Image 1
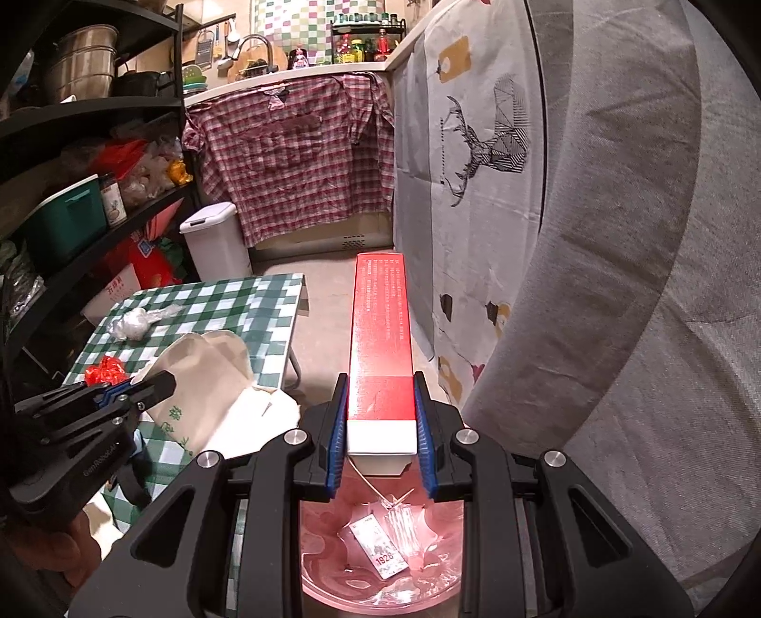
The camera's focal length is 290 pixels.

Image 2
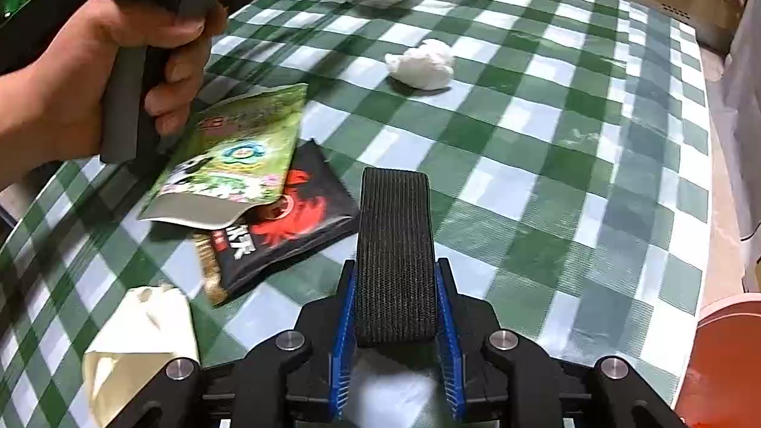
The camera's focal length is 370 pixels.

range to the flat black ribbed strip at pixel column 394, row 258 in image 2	116 mm
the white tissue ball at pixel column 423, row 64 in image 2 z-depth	220 mm
